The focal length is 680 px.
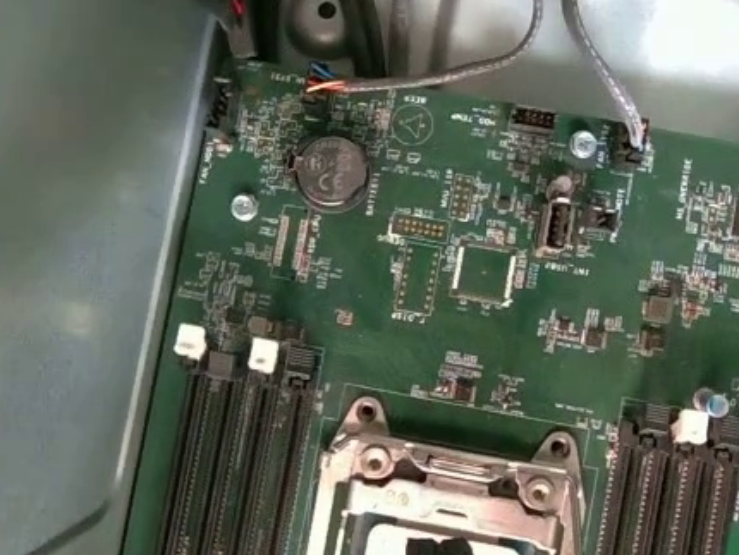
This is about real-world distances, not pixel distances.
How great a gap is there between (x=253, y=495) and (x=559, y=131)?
0.449 feet

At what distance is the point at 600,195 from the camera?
19.6cm

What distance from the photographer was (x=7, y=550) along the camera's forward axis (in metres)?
0.14

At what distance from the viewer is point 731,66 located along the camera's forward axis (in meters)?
0.21

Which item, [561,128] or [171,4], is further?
[561,128]

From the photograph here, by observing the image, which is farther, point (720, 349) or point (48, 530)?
point (720, 349)

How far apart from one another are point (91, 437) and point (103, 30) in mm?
98

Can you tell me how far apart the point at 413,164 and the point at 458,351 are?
0.185ft

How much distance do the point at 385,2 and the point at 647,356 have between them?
138 millimetres

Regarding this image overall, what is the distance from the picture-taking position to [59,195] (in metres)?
0.14

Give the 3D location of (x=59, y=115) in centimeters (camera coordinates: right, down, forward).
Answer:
(-6.0, -3.1, 13.4)

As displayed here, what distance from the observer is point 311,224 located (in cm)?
20.1

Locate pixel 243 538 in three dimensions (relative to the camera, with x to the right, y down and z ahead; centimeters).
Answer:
(-3.5, 7.4, 19.1)

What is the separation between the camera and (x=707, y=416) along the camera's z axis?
172mm

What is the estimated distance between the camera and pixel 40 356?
14.2cm

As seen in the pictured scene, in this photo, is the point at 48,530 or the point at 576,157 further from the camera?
the point at 576,157

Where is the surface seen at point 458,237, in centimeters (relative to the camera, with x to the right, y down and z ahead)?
(2.6, -1.1, 19.8)

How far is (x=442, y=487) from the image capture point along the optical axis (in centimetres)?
18.7

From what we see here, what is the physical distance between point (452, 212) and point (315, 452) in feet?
0.26

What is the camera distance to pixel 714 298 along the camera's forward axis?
0.19 metres
